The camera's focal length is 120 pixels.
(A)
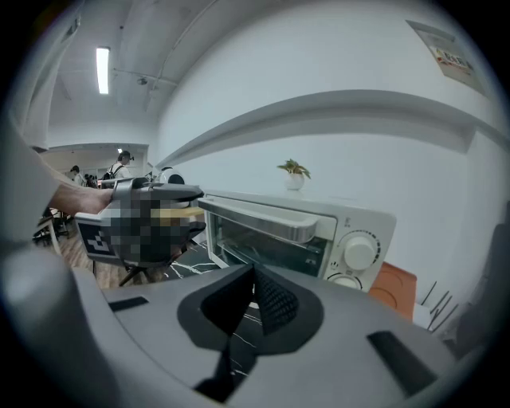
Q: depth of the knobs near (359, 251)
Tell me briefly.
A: Depth: 10.7 cm.
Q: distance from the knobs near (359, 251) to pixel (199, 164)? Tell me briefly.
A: About 160.6 cm, straight-line.
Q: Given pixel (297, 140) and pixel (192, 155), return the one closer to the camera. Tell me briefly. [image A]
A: Pixel (297, 140) is nearer the lens.
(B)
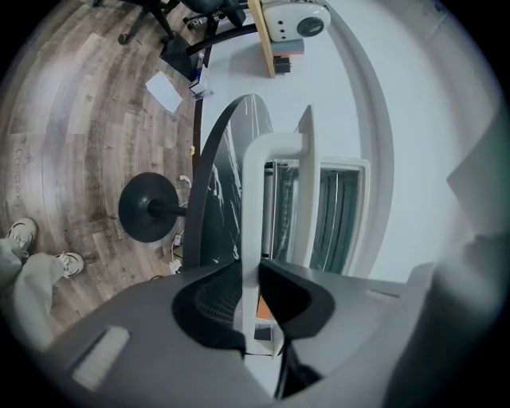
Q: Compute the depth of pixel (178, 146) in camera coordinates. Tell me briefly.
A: It's 78.6 cm away.
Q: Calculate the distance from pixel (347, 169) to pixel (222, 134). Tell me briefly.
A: I'd say 30.2 cm.
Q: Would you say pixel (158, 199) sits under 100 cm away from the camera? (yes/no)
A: Yes
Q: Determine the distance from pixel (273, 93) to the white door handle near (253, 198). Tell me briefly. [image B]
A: Roughly 100.3 cm.
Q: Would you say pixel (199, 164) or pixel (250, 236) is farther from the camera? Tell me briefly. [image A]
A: It would be pixel (199, 164).
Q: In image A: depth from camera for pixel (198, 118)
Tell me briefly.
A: Approximately 104.3 cm.
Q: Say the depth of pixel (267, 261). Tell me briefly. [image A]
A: I'd estimate 23.4 cm.
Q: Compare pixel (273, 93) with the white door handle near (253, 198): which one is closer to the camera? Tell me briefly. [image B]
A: The closer one is the white door handle near (253, 198).
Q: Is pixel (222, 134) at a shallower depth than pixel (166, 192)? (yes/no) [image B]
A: Yes
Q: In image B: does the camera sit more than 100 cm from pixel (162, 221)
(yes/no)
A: No
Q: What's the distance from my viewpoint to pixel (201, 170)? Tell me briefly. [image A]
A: Estimated at 131.9 cm.
